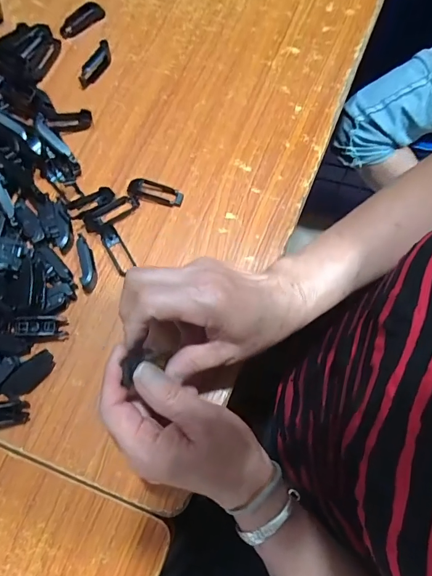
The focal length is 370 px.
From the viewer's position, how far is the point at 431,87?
62.0 centimetres

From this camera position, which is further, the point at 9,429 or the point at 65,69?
the point at 65,69

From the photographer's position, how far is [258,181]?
396 millimetres

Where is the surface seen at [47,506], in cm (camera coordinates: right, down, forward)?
(-14.2, 18.5, 29.7)

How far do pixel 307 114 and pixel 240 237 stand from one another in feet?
0.52

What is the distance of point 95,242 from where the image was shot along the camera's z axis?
14.90 inches

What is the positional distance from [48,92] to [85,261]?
20.8cm

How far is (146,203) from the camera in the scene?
39.1 cm

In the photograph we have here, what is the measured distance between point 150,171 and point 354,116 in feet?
1.40

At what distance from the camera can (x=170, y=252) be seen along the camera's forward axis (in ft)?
1.23

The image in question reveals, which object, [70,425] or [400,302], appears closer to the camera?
[400,302]

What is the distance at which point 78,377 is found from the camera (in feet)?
1.09

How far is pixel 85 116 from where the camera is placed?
414mm

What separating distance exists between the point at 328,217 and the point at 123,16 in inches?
27.03

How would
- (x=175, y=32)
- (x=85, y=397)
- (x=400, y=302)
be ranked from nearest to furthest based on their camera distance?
(x=400, y=302), (x=85, y=397), (x=175, y=32)

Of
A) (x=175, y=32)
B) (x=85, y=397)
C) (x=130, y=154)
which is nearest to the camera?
(x=85, y=397)

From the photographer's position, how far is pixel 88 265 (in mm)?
364

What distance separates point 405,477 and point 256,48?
451 mm

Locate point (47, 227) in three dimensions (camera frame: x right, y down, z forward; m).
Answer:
(-0.161, -0.056, 0.369)

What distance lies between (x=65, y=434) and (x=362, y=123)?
2.134 feet

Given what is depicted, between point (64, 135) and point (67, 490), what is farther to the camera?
point (64, 135)

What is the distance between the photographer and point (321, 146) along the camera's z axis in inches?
15.97

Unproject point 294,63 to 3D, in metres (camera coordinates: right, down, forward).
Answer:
(0.087, -0.243, 0.443)
